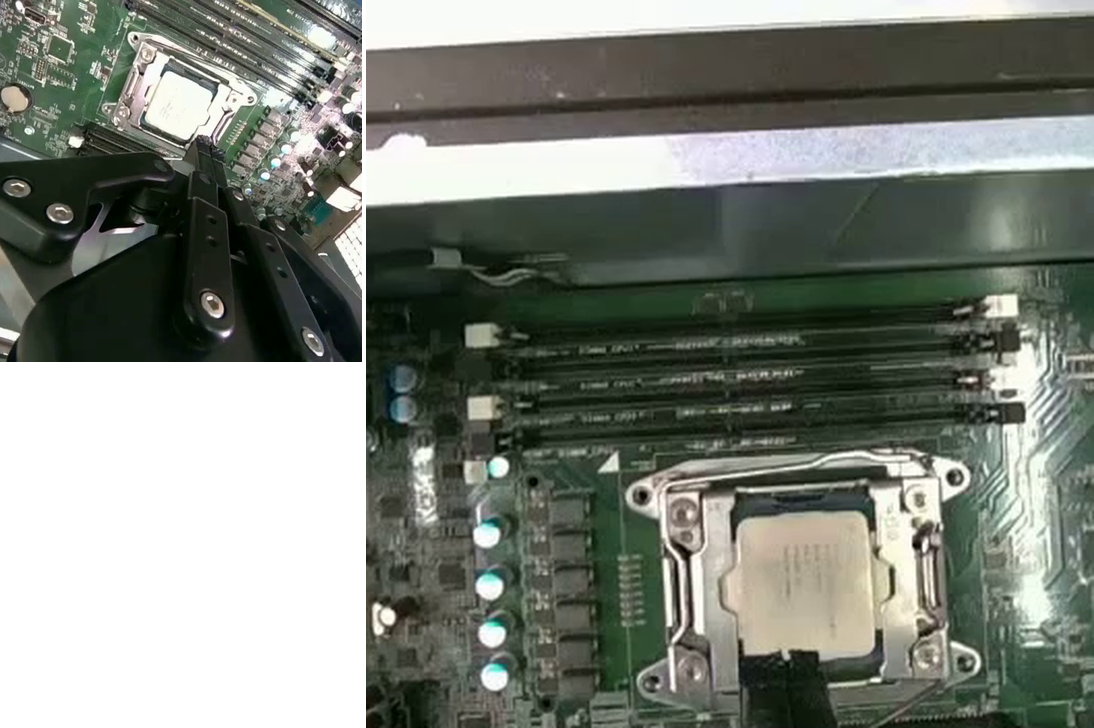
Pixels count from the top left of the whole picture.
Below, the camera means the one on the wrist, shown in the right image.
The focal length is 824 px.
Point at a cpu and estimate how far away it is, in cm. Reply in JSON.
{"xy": [801, 576], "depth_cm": 24.9}
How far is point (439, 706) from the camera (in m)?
0.254
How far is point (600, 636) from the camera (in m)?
0.256
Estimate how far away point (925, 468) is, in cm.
25.5
